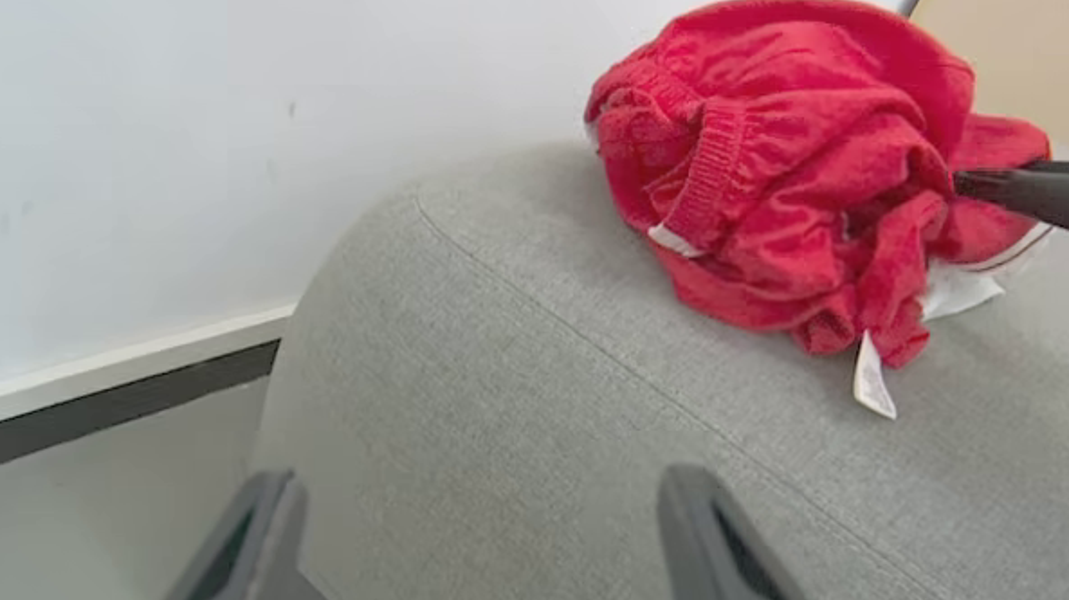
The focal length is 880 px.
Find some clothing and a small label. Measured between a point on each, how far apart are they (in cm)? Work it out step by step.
Clothing: pixel (801, 172), depth ≈ 36.5 cm
Small label: pixel (871, 377), depth ≈ 36.7 cm
Offset in the image plane ≈ 9.1 cm
Depth offset = 36.7 − 36.5 = 0.2 cm
Straight-line distance = √(offset in the image plane² + depth offset²) = √(9.1² + 0.2²) = 9.1 cm
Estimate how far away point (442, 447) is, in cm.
41.5
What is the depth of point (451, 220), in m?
0.433
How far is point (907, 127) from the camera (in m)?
0.360
